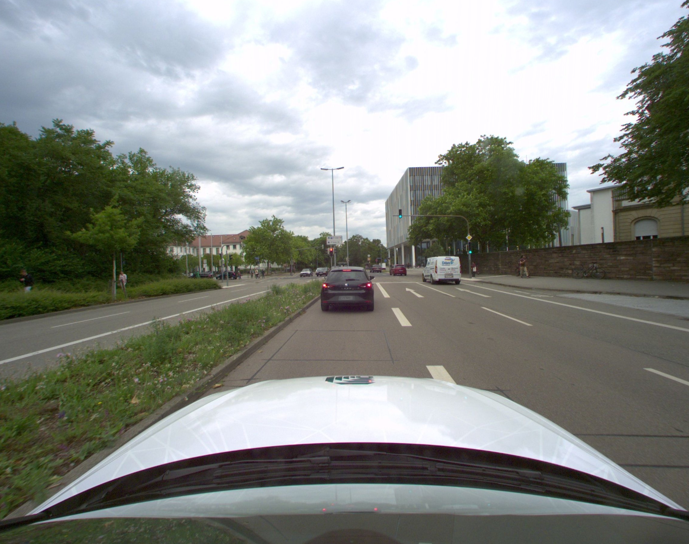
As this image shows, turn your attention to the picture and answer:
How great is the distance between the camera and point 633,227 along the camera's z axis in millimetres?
28749

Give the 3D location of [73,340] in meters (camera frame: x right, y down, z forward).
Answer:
(-6.38, 1.59, 6.94)

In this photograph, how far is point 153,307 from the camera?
13444 mm

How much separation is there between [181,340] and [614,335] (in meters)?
8.52

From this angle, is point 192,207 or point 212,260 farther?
point 212,260

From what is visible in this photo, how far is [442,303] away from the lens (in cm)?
1107

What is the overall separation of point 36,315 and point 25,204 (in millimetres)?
11093

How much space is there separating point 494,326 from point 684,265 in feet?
49.1

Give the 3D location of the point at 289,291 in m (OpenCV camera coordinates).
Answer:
(-2.68, 0.91, 14.21)

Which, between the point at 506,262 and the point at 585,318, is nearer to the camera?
the point at 585,318

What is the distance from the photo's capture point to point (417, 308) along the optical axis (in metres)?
10.1

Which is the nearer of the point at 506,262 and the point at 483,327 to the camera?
the point at 483,327

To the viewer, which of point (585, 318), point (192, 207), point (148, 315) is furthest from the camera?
point (192, 207)

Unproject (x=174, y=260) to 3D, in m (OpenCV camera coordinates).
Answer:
(-18.88, -1.26, 32.59)

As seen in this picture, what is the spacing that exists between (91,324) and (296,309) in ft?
21.4

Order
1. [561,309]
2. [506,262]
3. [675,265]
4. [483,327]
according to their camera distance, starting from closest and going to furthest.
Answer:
[483,327] < [561,309] < [675,265] < [506,262]

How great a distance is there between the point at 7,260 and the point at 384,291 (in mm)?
21749

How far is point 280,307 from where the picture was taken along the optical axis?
9143 mm

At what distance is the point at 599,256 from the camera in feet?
60.7

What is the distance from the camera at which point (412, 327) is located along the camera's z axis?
7.09 m

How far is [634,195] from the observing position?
13.6 metres

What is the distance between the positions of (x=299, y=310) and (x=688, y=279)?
18781mm

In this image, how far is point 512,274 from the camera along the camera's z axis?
26.8 m
